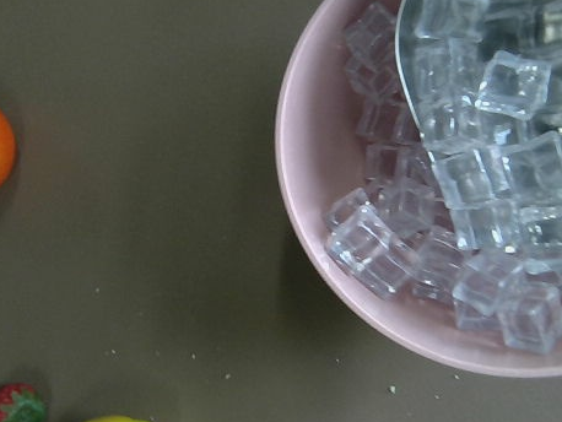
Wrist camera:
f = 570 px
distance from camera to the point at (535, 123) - 24.9 centimeters
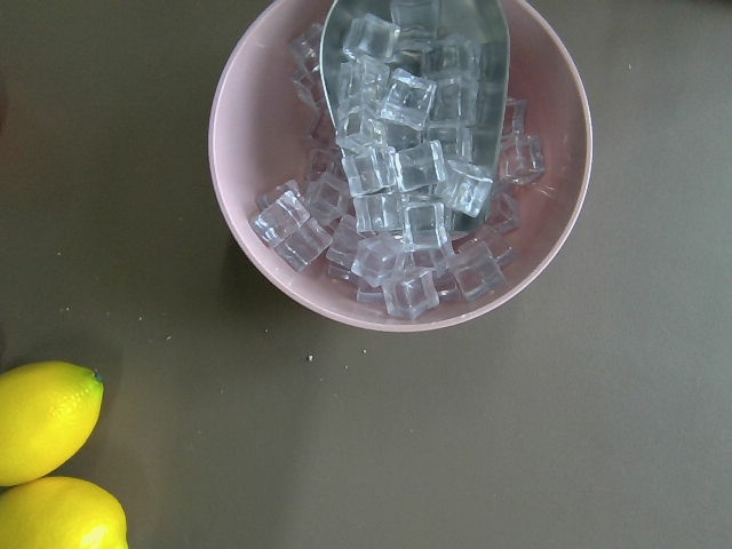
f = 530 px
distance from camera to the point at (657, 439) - 35.9 centimeters
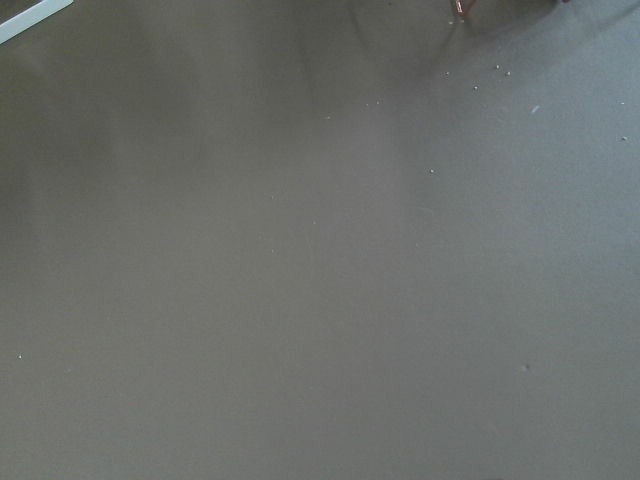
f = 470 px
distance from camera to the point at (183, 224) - 33.0 centimeters
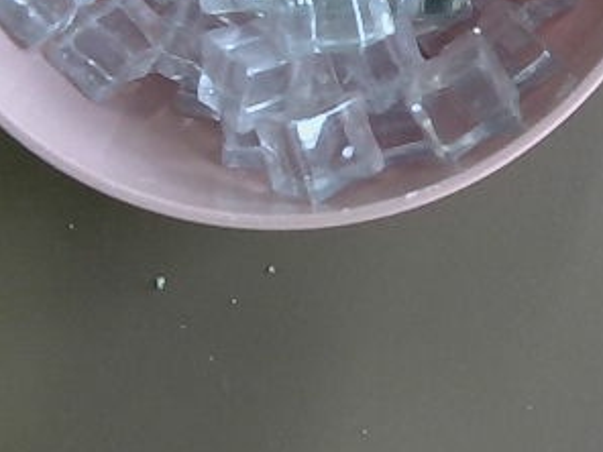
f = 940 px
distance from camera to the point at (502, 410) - 30.9 centimeters
